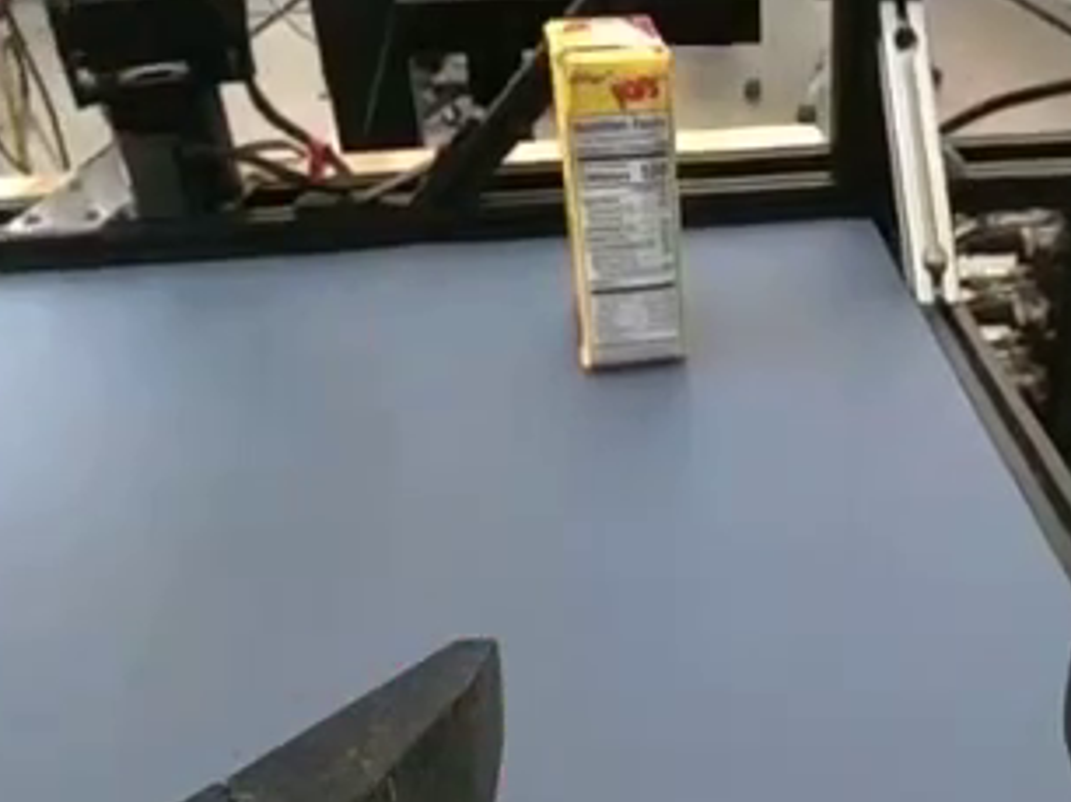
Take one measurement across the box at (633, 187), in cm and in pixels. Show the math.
True size ≈ 4.0 cm
Opposite edges: (570, 195), (678, 183)
Size in the image = √((678 - 570)² + (195 - 183)²) = 109 px
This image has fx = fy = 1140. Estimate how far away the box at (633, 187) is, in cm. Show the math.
Distance from the camera = focal length × true size / size in the image = 1140 × 4.0 / 109 = 41.8 cm
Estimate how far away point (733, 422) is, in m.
0.420
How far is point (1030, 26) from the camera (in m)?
4.158
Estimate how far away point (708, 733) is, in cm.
29.2
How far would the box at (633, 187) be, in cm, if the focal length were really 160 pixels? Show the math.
Distance from the camera = focal length × true size / size in the image = 160 × 4.0 / 109 = 5.9 cm
